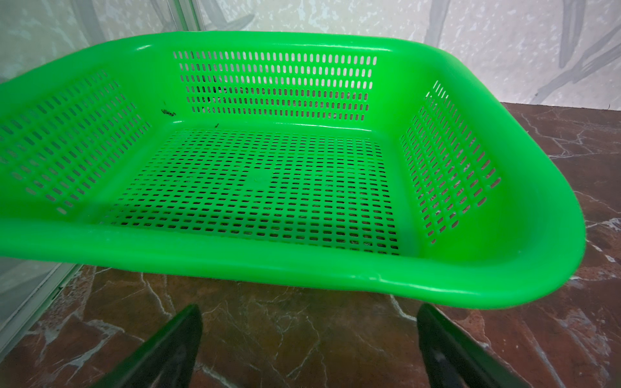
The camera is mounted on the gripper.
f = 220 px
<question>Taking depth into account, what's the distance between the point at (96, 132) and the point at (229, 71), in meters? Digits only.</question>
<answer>0.152</answer>
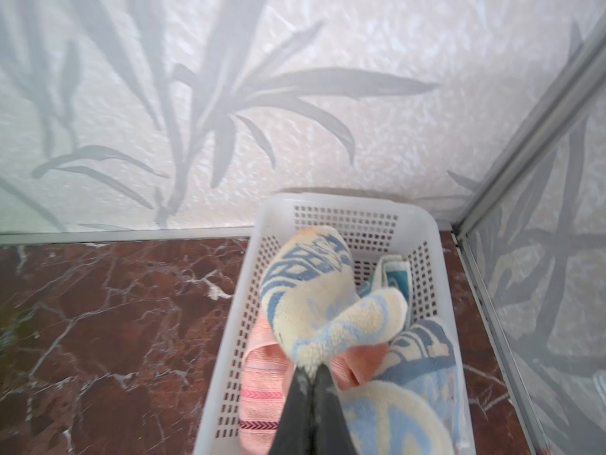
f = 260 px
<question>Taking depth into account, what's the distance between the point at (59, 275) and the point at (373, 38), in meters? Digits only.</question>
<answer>0.611</answer>
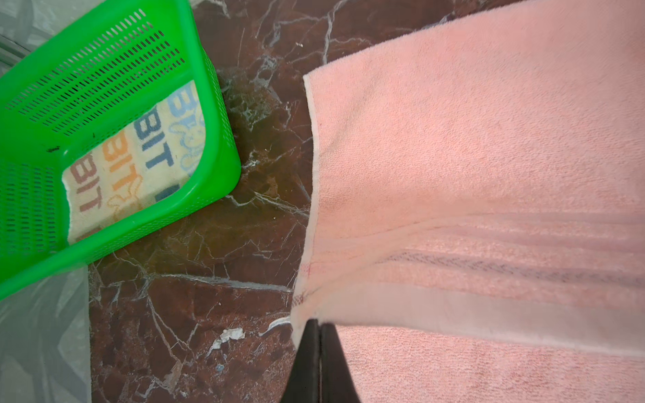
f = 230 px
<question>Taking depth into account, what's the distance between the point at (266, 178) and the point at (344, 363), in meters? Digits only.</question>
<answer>0.246</answer>
